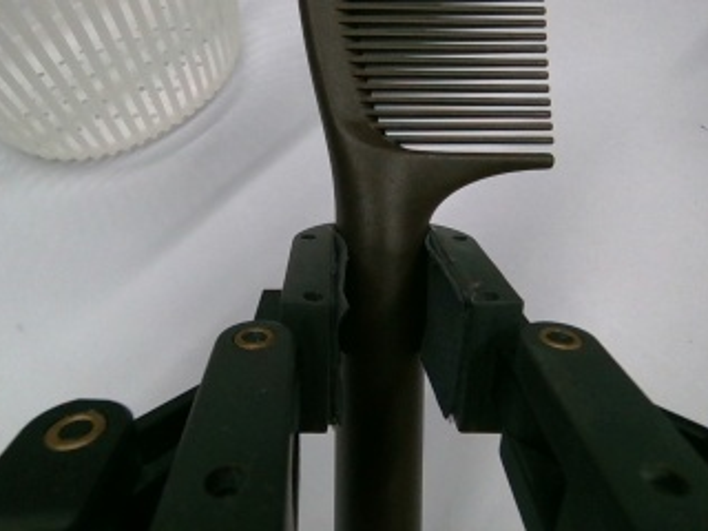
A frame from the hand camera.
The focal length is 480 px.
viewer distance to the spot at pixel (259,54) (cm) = 23.8
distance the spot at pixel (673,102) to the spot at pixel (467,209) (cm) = 12.8
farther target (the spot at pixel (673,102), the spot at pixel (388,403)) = spot at pixel (673,102)
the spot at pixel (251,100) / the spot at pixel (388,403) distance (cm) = 17.4
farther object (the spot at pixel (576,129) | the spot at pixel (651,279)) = spot at pixel (576,129)
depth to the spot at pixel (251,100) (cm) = 22.5
